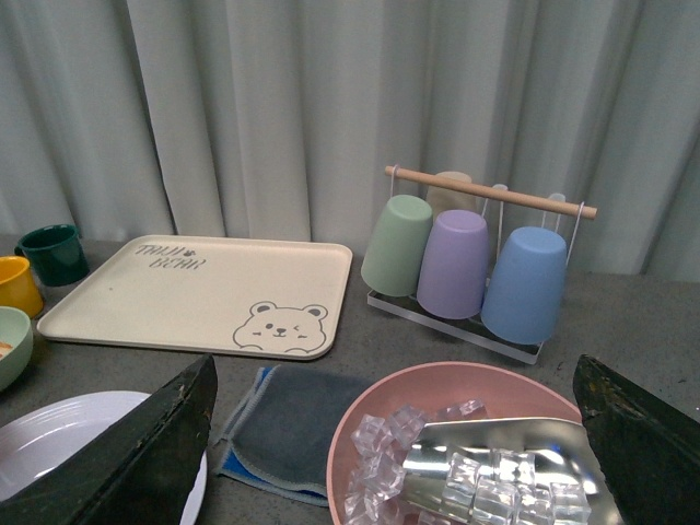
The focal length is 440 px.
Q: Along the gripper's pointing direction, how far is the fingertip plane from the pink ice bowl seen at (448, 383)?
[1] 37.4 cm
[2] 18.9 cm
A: 2
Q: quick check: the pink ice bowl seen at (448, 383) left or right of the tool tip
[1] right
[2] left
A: 1
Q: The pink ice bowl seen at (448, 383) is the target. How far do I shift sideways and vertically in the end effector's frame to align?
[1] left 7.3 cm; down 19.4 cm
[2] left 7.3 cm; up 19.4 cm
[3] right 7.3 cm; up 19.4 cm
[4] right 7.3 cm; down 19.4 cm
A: 4
